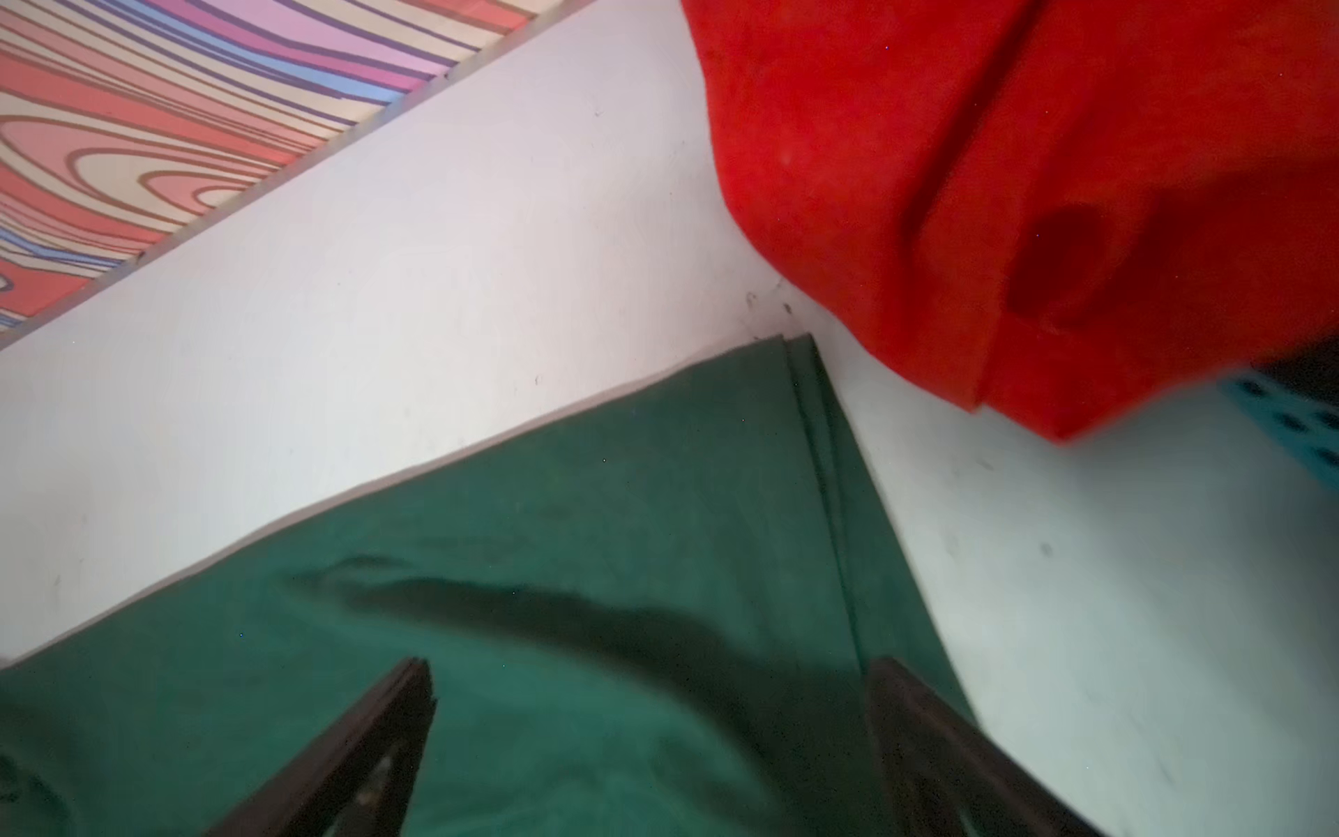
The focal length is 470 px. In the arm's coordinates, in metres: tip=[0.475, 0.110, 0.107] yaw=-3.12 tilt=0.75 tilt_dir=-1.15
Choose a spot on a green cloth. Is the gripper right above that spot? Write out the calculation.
Green cloth: pixel (644, 579)
Where the gripper would land: (723, 609)
Offset right in the picture: about -0.032 m
Offset up in the picture: about 0.009 m
Picture right, in the arm's axes = (cos(yaw), sin(yaw)) = (cos(-3.12), sin(-3.12)) = (-1.000, -0.022)
Picture up, in the arm's axes = (-sin(yaw), cos(yaw)) = (0.022, -1.000)
Move = offset right * picture right + offset up * picture up = -0.032 * (-1.000, -0.022) + 0.009 * (0.022, -1.000) = (0.032, -0.008) m
Target = tip + move = (0.475, 0.110) + (0.032, -0.008) = (0.507, 0.102) m
Length of the move = sqrt(0.032^2 + (-0.008)^2) = 0.033 m
Lined up (within 0.02 m)? 0.033 >= 0.02, so no
